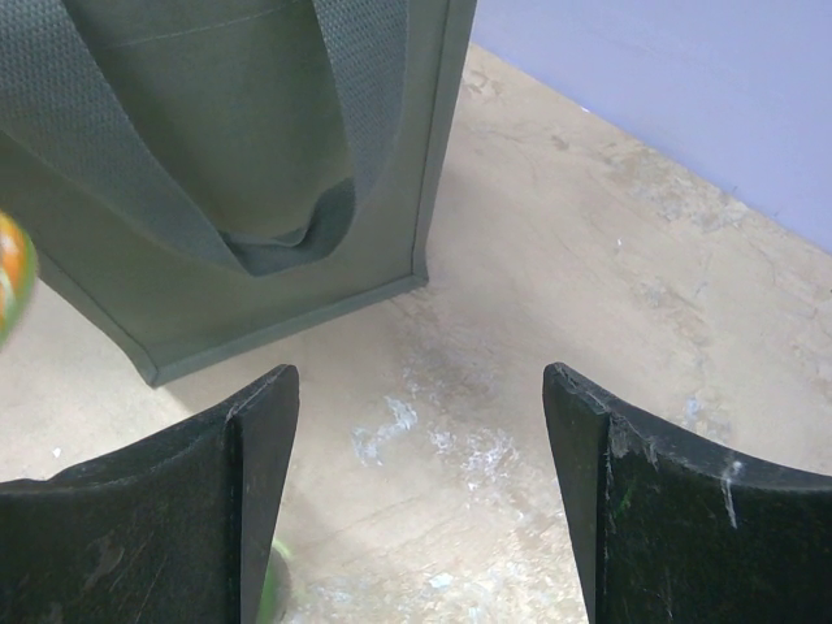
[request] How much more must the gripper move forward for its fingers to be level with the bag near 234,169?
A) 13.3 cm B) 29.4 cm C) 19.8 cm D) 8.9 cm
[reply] A) 13.3 cm
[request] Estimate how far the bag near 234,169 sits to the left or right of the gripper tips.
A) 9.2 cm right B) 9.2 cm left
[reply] B) 9.2 cm left
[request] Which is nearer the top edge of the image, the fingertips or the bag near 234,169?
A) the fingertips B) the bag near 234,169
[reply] B) the bag near 234,169
